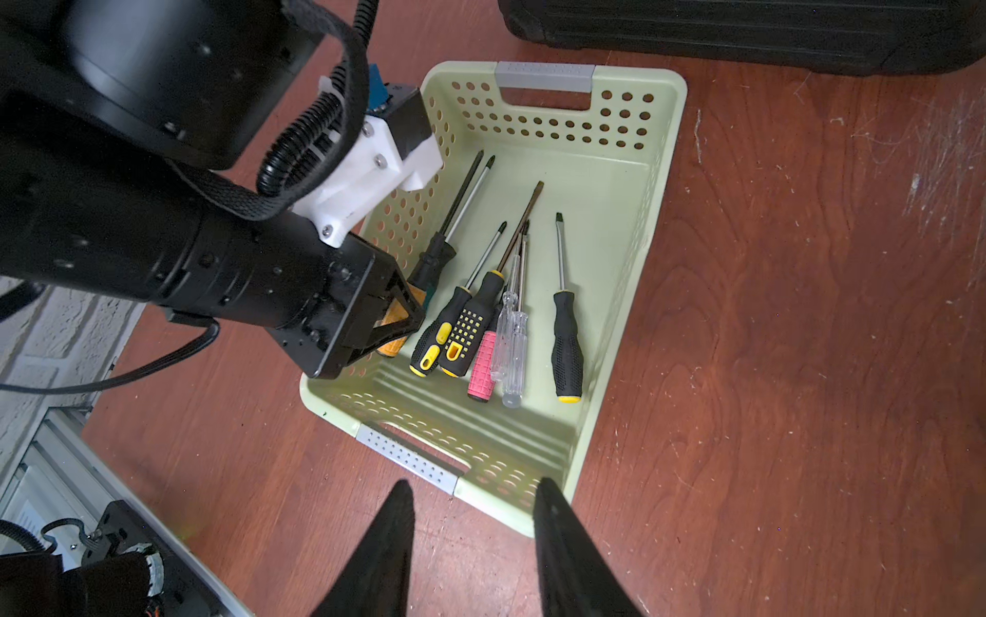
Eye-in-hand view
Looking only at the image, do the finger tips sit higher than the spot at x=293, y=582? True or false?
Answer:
true
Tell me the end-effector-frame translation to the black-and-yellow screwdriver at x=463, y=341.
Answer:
left by 0.016m, down by 0.072m, forward by 0.191m
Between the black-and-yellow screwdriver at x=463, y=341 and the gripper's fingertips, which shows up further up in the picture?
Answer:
the black-and-yellow screwdriver at x=463, y=341
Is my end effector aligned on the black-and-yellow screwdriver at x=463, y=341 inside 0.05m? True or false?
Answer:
false
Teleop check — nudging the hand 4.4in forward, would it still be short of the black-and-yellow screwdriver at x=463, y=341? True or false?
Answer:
true
